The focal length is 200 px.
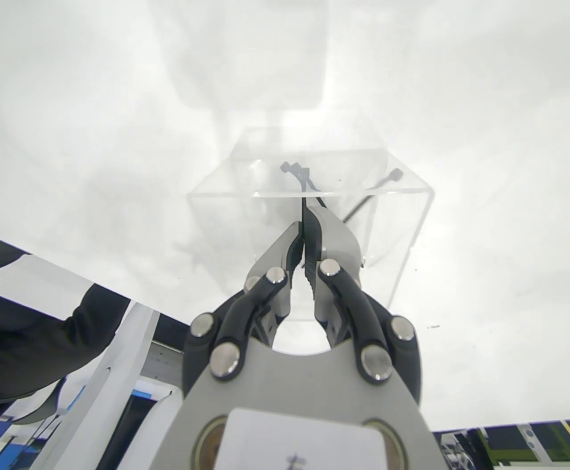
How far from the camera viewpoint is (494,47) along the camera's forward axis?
0.082m

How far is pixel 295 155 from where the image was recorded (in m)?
0.109

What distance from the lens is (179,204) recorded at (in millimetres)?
128

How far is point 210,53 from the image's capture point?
0.279 ft

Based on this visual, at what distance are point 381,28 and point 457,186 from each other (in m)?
0.091

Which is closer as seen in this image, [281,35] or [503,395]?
[281,35]

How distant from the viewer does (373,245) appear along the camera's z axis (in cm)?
14.5

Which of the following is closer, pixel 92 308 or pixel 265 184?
pixel 265 184

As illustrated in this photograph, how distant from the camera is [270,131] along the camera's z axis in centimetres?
10.2

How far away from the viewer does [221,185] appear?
0.120 meters

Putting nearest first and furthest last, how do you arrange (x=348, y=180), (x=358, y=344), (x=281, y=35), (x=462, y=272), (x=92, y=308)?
(x=358, y=344) < (x=281, y=35) < (x=348, y=180) < (x=462, y=272) < (x=92, y=308)

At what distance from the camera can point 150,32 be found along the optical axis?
0.267 ft

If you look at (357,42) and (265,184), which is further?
(265,184)

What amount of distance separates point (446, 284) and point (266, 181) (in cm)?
17.2

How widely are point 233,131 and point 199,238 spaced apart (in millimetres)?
83

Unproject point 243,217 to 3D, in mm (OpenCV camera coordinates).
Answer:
(-39, -1, 133)

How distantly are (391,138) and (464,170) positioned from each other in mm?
48

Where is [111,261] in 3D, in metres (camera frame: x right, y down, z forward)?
(-0.150, 0.033, 0.156)

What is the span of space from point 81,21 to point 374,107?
0.128 metres

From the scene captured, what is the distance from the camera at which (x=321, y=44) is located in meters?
0.083

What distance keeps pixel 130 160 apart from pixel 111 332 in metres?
0.890

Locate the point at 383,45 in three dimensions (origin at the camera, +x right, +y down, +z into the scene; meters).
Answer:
(0.034, -0.073, 0.083)

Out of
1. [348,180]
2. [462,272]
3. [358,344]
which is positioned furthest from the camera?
[462,272]
